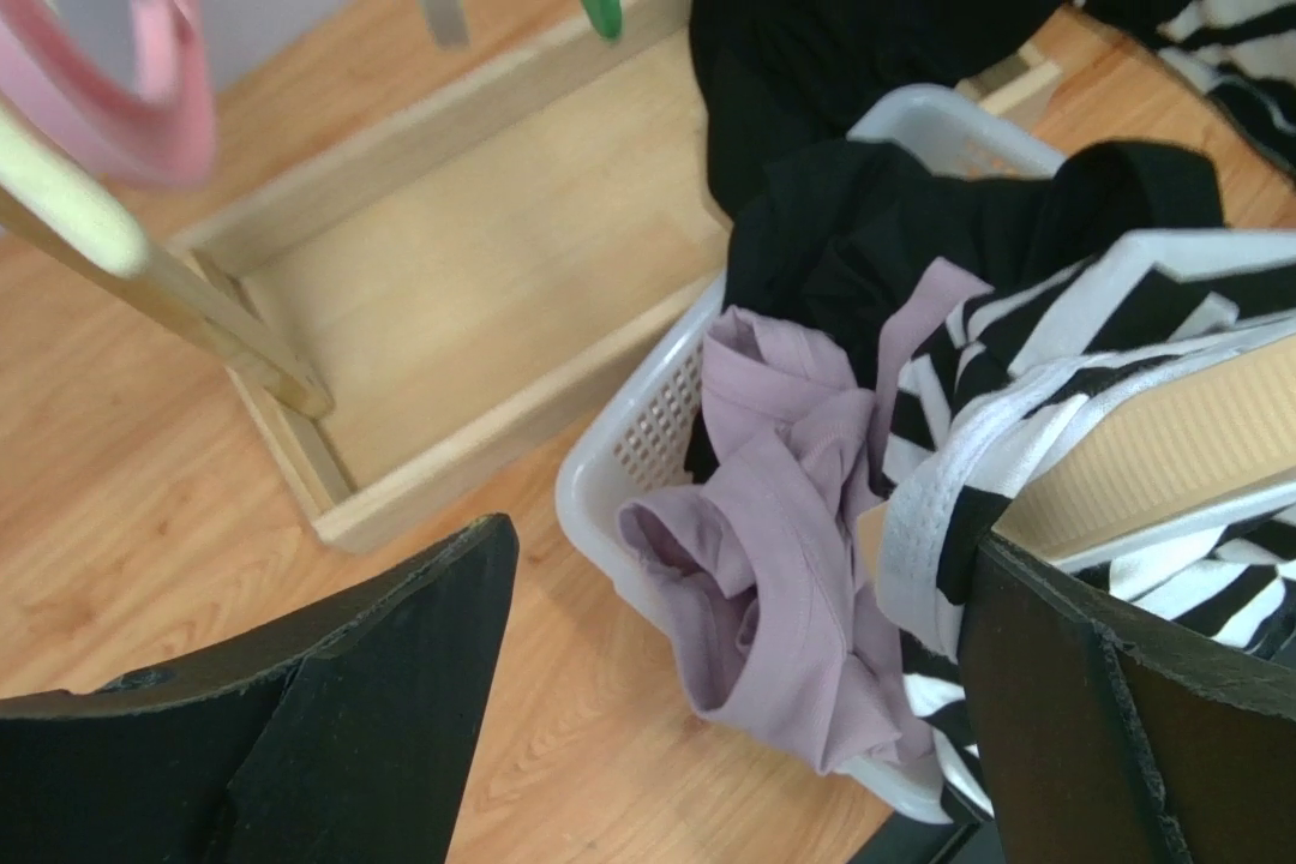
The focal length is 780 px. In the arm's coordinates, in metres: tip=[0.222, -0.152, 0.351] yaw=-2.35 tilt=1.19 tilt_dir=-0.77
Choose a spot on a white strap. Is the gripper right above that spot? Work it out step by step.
White strap: at (939, 522)
Where the gripper would land: (740, 630)
Offset right in the picture ≈ 0.039 m
Offset up in the picture ≈ 0.002 m
Picture right, in the arm's axes = (cos(yaw), sin(yaw)) = (cos(-2.35), sin(-2.35)) = (-0.703, -0.711)
Picture up, in the arm's axes = (-sin(yaw), cos(yaw)) = (0.711, -0.703)
Move = offset right × picture right + offset up × picture up = 0.039 × (-0.703, -0.711) + 0.002 × (0.711, -0.703) = (-0.026, -0.029) m
Goal = tip + move = (0.222, -0.152) + (-0.026, -0.029) = (0.196, -0.181) m
Length of the move = √((-0.026)² + (-0.029)²) = 0.039 m
Lined up (within 0.02 m)? 0.039 ≥ 0.02, so no
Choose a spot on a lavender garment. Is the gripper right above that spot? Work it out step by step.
Lavender garment: at (784, 541)
Where the gripper would land: (740, 630)
Offset right in the picture ≈ 0.019 m
Offset up in the picture ≈ 0.035 m
Picture right, in the arm's axes = (cos(yaw), sin(yaw)) = (cos(-2.35), sin(-2.35)) = (-0.703, -0.711)
Picture up, in the arm's axes = (-sin(yaw), cos(yaw)) = (0.711, -0.703)
Move = offset right × picture right + offset up × picture up = 0.019 × (-0.703, -0.711) + 0.035 × (0.711, -0.703) = (0.012, -0.038) m
Goal = tip + move = (0.222, -0.152) + (0.012, -0.038) = (0.234, -0.190) m
Length of the move = √(0.012² + (-0.038)²) = 0.040 m
Lined up (within 0.02 m)? 0.040 ≥ 0.02, so no
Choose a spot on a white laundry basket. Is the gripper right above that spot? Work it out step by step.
White laundry basket: at (622, 469)
Where the gripper would land: (740, 630)
Offset right in the picture ≈ -0.066 m
Offset up in the picture ≈ 0.090 m
Picture right, in the arm's axes = (cos(yaw), sin(yaw)) = (cos(-2.35), sin(-2.35)) = (-0.703, -0.711)
Picture up, in the arm's axes = (-sin(yaw), cos(yaw)) = (0.711, -0.703)
Move = offset right × picture right + offset up × picture up = -0.066 × (-0.703, -0.711) + 0.090 × (0.711, -0.703) = (0.110, -0.016) m
Goal = tip + move = (0.222, -0.152) + (0.110, -0.016) = (0.332, -0.168) m
Length of the move = √(0.110² + (-0.016)²) = 0.111 m
Lined up (within 0.02 m)? 0.111 ≥ 0.02, so no
